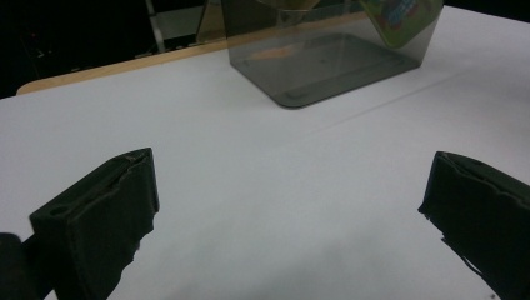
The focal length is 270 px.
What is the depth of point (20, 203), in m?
0.209
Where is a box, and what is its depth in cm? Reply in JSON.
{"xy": [311, 51], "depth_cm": 26.0}
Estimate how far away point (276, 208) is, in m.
0.197
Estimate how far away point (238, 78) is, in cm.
35.4
